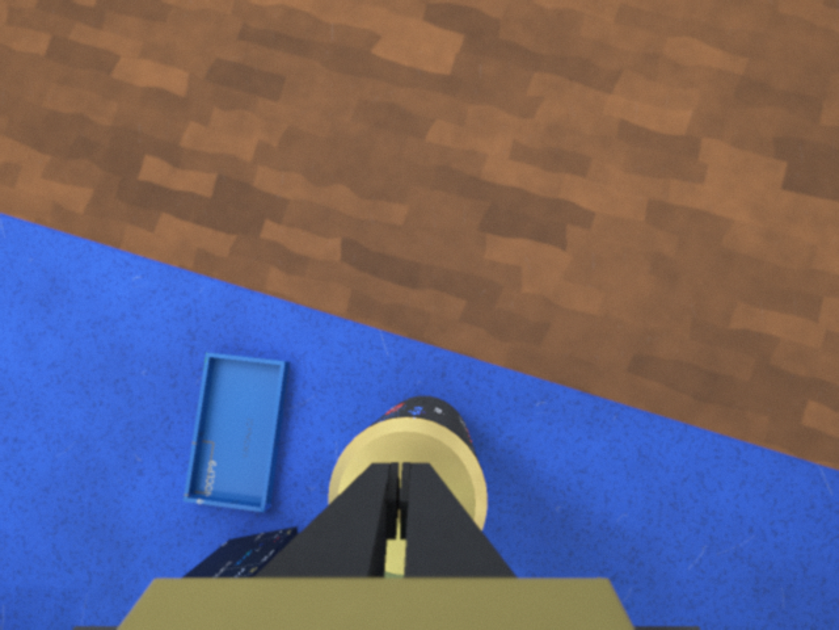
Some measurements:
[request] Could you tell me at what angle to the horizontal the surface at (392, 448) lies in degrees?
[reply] 0
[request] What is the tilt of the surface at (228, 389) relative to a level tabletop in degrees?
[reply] 0
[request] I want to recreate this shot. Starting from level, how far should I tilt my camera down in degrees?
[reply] 83
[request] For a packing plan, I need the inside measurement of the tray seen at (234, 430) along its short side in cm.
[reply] 4.4
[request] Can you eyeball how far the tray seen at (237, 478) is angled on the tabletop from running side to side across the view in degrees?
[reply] 84
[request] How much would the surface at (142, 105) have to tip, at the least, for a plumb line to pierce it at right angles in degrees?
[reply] 0
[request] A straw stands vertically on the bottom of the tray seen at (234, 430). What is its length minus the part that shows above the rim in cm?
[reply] 0.8
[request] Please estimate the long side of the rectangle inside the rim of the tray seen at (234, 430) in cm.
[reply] 8.3
